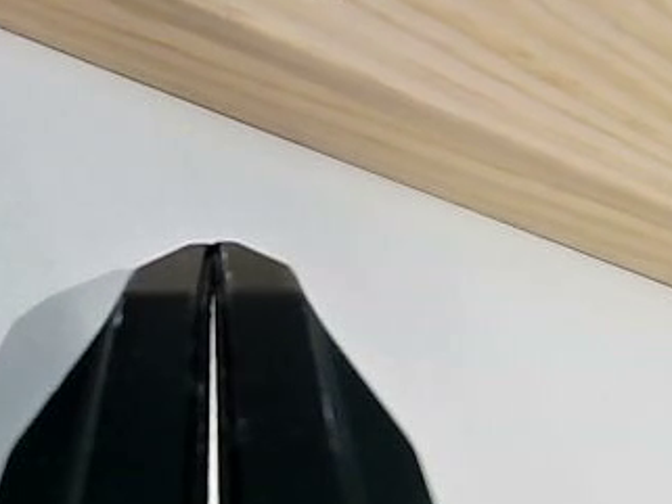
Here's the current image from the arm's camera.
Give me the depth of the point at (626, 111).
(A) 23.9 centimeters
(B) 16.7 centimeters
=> (B) 16.7 centimeters
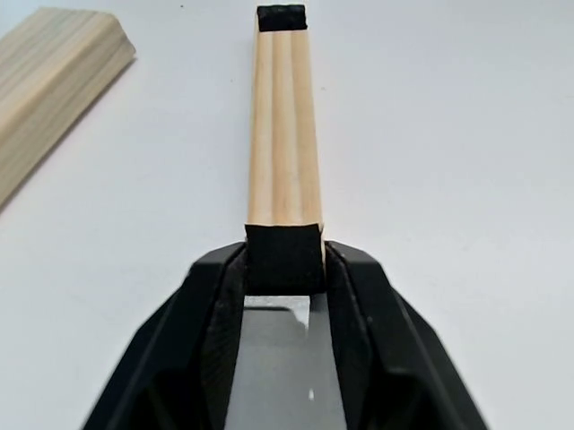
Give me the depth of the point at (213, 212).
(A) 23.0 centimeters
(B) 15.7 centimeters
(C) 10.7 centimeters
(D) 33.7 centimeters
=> (C) 10.7 centimeters
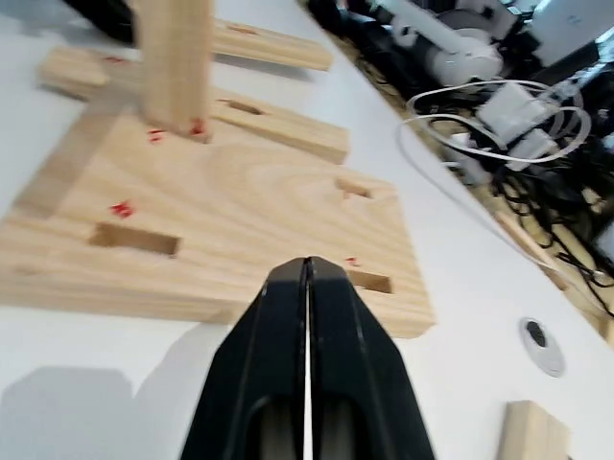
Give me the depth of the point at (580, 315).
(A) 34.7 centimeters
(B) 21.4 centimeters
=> (A) 34.7 centimeters
